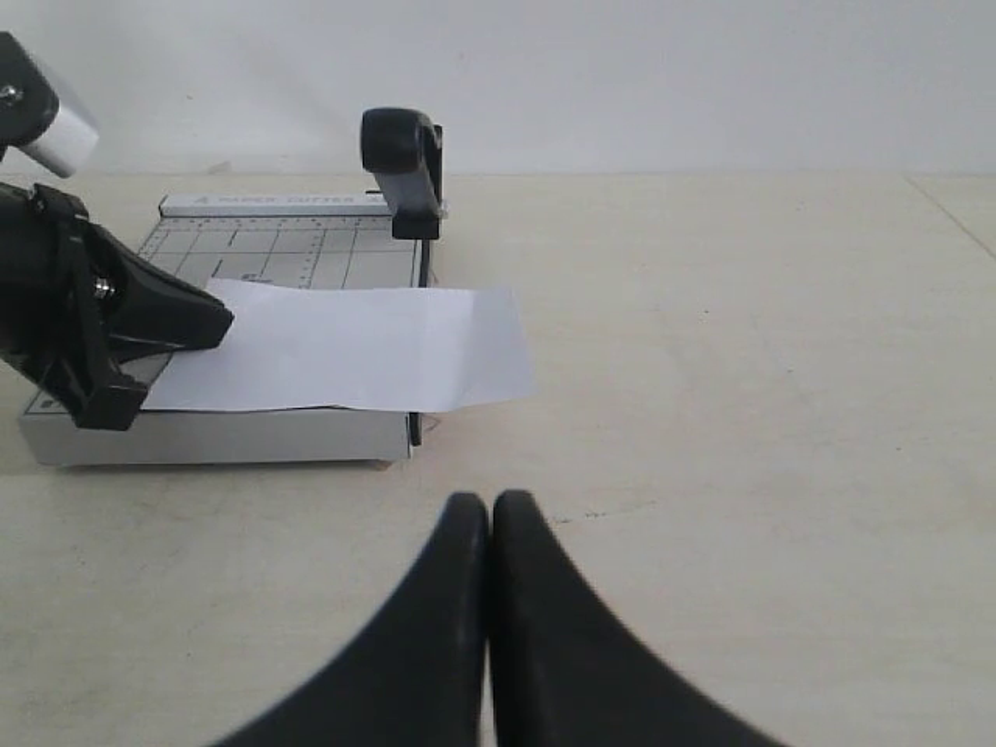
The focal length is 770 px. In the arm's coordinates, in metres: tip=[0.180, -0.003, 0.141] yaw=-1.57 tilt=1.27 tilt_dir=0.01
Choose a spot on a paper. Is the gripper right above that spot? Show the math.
Paper: at (392, 349)
Where the gripper would land: below the picture
Error right in the picture ≈ -0.050 m
Error up in the picture ≈ 0.237 m
Picture right, in the arm's axes = (cos(yaw), sin(yaw)) = (cos(-1.57), sin(-1.57)) = (0.001, -1.000)
Picture up, in the arm's axes = (-sin(yaw), cos(yaw)) = (1.000, 0.001)
Move = error right × picture right + error up × picture up = -0.050 × (0.001, -1.000) + 0.237 × (1.000, 0.001) = (0.237, 0.050) m
New position = tip + move = (0.180, -0.003) + (0.237, 0.050) = (0.417, 0.047) m
Length of the move = √(0.237² + 0.050²) = 0.242 m
Lined up (within 0.02 m)? 0.242 ≥ 0.02, so no
